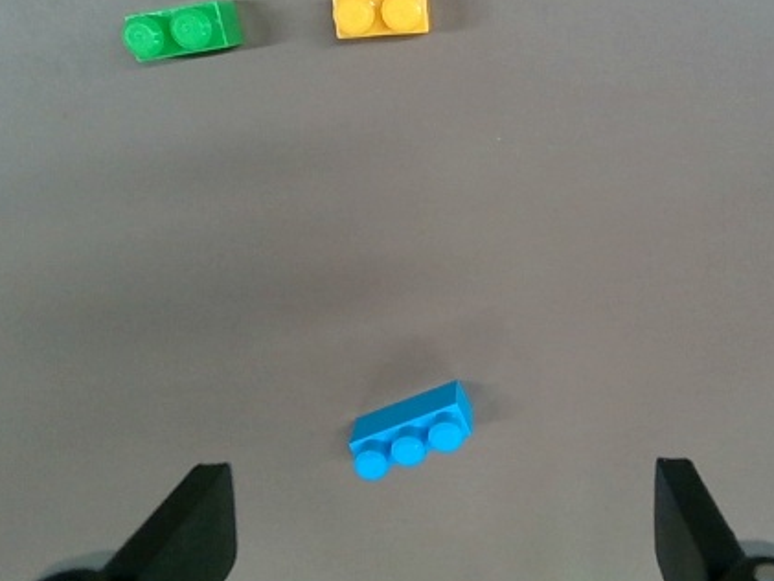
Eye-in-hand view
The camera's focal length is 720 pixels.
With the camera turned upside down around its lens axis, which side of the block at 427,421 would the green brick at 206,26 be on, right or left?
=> right
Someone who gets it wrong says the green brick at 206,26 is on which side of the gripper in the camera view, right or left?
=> right
